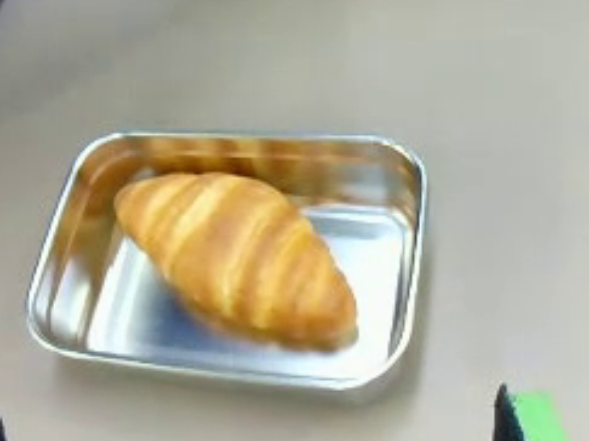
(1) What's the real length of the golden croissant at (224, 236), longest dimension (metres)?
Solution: 0.11 metres.
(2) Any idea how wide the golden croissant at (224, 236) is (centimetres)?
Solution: 7 centimetres.
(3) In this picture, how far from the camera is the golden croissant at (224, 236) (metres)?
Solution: 0.42 metres.
